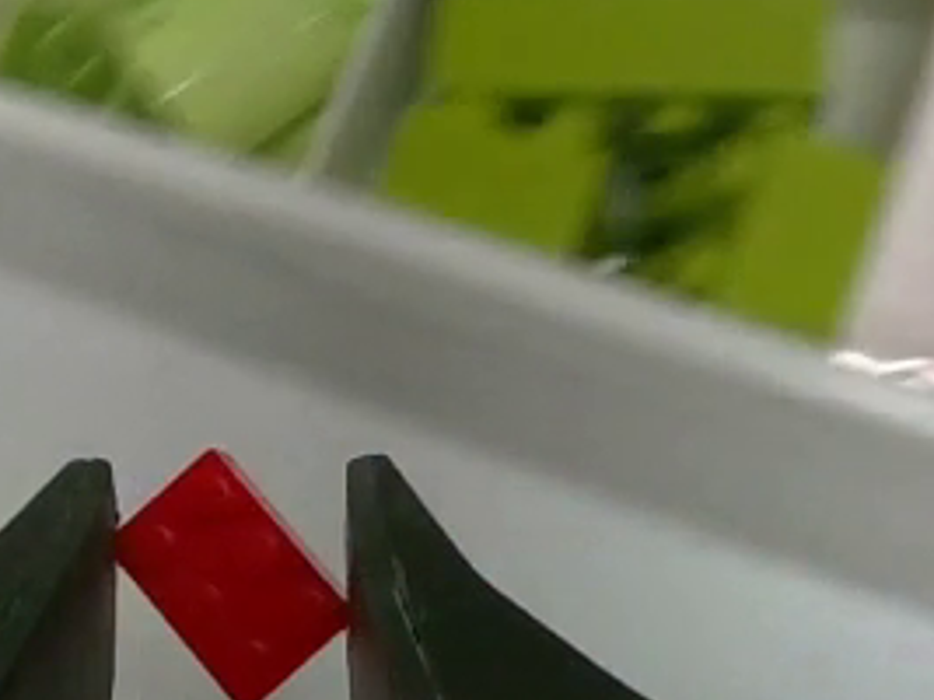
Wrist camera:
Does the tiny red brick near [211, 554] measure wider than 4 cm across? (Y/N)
N
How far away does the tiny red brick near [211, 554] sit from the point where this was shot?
14.8 cm
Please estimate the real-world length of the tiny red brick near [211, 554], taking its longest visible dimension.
2.3 cm
